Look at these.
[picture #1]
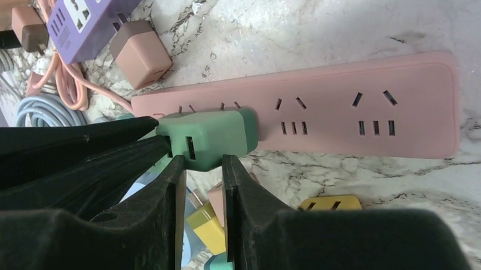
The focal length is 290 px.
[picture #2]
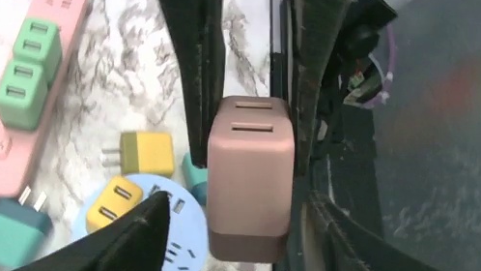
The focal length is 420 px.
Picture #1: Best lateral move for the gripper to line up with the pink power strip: right.
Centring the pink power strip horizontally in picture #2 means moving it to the right.
